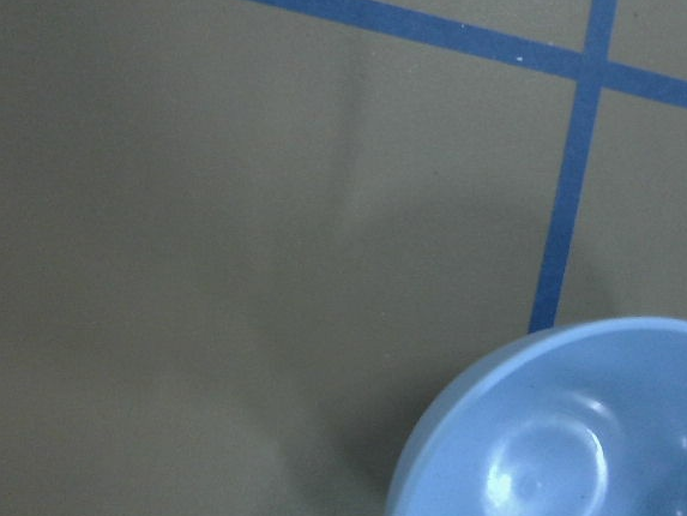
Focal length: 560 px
At what distance from the camera does the surface at [372, 389] appear?
19.9 centimeters or so.
In this picture, how far from the camera is the surface at [23, 256]?
Roughly 17.7 centimeters.
How far back from the lens is the surface at [160, 36]?
Close to 17.9 centimeters.
What is the Euclidean distance between the surface at [149, 108] and the surface at [516, 334]?
I get 15.0 centimeters.
Distance of the surface at [149, 108] from the lens?
Estimated at 18.0 centimeters.
The surface at [410, 175] is how far from the camera?
It's about 19.5 centimeters away.
Where along the depth axis is the surface at [407, 420], counting from the camera?
The camera is 20.2 centimeters from the surface at [407, 420].
